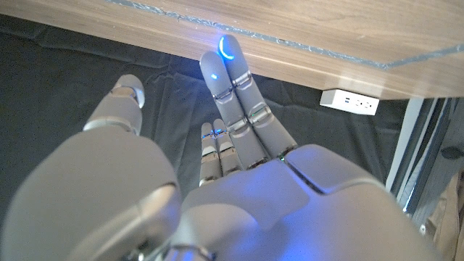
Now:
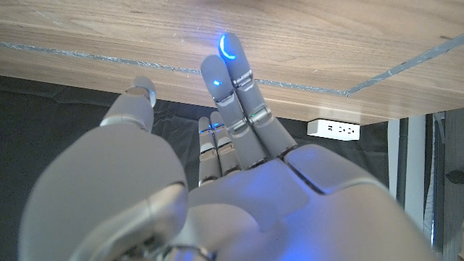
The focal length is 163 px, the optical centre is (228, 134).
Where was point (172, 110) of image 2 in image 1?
[174, 65]
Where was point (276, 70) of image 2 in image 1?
[311, 31]
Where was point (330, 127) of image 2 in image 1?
[347, 100]
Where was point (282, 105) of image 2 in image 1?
[301, 71]
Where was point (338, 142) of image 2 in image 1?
[351, 115]
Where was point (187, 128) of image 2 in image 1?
[191, 88]
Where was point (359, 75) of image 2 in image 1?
[415, 47]
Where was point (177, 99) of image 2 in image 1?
[180, 53]
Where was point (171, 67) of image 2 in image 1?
[176, 15]
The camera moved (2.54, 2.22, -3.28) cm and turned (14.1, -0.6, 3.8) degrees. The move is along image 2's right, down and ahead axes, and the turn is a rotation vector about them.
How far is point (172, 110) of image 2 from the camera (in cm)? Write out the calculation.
Same point in image 1: (174, 65)
Lens distortion: small, but non-square pixels can throw off triangulation
Depth ≈ 57.5 cm
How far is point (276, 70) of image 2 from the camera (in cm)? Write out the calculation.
Same point in image 1: (311, 31)
Lens distortion: small, but non-square pixels can throw off triangulation
Depth ≈ 27.5 cm
